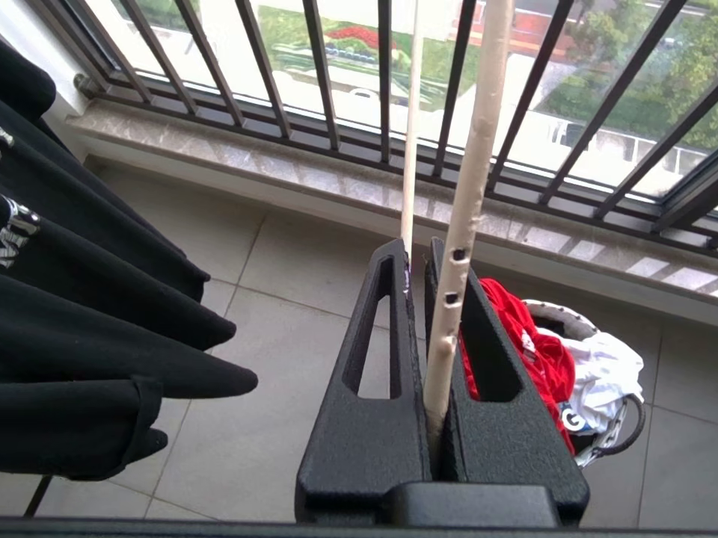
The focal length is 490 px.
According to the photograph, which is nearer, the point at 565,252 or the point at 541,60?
the point at 541,60

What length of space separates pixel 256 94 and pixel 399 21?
46.8 centimetres

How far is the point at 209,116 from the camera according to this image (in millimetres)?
1216

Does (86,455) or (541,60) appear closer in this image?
(86,455)

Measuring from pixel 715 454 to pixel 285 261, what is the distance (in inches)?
50.30

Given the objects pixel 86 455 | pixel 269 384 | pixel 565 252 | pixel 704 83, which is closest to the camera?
pixel 86 455

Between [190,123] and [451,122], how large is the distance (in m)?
0.711

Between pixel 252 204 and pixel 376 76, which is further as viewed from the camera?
pixel 252 204

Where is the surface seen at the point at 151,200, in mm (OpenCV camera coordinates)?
(-642, -211, 1522)

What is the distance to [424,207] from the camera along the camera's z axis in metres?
1.172

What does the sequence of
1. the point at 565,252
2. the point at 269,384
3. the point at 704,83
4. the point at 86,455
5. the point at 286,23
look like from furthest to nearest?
the point at 269,384, the point at 565,252, the point at 286,23, the point at 704,83, the point at 86,455

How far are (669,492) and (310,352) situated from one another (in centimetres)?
101.7

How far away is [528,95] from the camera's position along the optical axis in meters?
0.827

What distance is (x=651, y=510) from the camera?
3.993 feet

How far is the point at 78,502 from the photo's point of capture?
4.262 feet

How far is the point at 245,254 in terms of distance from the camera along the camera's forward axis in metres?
1.456

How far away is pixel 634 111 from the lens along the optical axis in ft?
2.666

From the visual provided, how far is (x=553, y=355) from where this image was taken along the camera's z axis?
96.8cm

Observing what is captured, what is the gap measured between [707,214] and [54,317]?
1.233 meters

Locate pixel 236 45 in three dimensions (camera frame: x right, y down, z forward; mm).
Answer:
(-246, -449, 987)

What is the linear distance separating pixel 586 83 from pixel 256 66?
650 mm

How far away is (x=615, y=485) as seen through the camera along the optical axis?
123.7cm

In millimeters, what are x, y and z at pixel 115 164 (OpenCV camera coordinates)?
(-765, -330, 1548)
